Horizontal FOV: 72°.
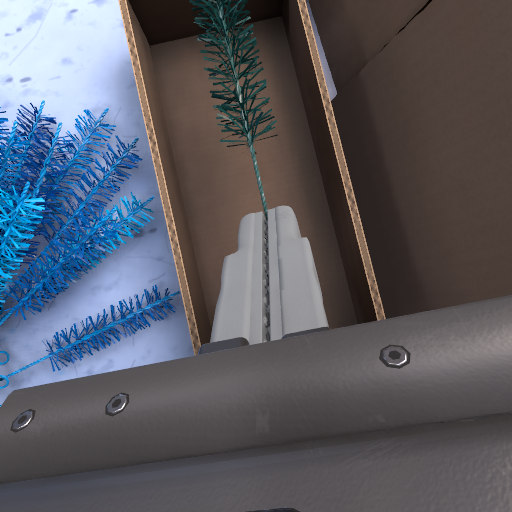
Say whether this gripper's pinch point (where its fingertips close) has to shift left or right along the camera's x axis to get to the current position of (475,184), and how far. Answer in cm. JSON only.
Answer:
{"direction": "right", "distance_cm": 9.8}

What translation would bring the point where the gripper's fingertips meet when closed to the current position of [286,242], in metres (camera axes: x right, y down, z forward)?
(0.004, 0.007, -0.033)

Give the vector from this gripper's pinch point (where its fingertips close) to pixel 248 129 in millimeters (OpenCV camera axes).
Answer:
(-10, -42, -4)

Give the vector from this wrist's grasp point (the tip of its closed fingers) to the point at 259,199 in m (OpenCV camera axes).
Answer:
(-0.004, -0.024, 0.065)

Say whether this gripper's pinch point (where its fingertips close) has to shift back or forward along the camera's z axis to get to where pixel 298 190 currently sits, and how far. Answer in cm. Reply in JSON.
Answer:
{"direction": "forward", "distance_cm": 6.5}

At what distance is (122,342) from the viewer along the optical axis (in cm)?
21.6

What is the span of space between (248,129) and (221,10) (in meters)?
0.057

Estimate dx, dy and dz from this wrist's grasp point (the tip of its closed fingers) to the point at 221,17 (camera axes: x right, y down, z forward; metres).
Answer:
(-0.022, -0.095, 0.004)

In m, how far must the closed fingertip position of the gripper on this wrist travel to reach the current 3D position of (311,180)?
0.079

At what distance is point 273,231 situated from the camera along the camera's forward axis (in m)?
0.129

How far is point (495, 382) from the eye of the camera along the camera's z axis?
49mm

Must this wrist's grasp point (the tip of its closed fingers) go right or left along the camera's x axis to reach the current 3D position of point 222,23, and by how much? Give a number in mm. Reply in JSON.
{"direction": "left", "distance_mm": 20}

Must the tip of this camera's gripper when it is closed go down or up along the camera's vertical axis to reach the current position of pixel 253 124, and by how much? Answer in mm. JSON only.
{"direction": "up", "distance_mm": 44}

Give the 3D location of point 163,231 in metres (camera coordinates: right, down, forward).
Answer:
(-0.058, -0.015, 0.220)

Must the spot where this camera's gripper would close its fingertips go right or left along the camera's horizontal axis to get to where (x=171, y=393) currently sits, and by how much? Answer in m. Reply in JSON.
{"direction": "left", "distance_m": 0.022}

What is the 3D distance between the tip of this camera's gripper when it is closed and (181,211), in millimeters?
72

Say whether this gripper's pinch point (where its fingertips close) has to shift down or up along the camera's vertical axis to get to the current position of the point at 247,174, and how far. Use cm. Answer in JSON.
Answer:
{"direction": "up", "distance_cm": 3.9}

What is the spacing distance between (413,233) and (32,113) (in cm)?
23.7

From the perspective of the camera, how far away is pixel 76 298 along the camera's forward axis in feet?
0.715
